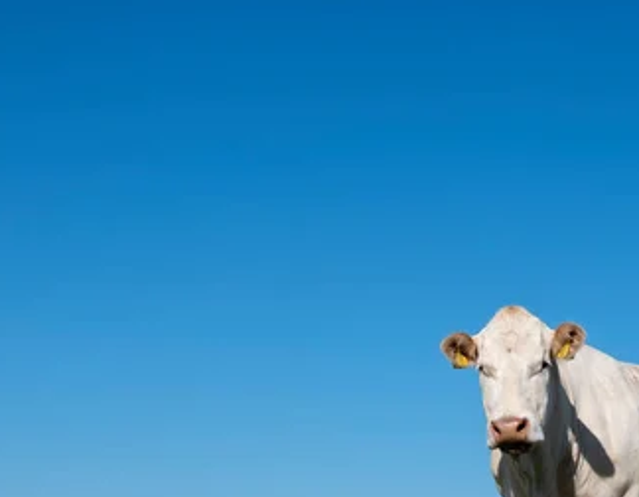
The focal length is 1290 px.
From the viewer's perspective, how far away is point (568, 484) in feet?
34.9

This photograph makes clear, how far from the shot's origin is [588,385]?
11108mm

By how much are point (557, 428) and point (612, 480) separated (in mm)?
680

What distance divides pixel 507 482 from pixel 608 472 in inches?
33.1

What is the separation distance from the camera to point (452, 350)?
412 inches

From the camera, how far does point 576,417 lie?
425 inches

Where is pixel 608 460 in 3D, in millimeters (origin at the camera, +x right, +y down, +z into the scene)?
(2414, 1771, 10659)

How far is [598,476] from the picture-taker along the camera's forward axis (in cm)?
1061

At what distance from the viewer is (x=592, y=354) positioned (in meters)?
11.6

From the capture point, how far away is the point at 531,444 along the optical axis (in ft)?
31.9

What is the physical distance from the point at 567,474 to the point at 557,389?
73 centimetres

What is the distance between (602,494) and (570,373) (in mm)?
1079

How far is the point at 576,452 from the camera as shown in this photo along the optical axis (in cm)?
1065

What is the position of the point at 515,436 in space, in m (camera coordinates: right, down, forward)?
(1.48, 1.42, 9.66)

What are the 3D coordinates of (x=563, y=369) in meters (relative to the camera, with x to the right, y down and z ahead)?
(2.09, 1.04, 10.98)

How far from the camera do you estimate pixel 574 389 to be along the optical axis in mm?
10981
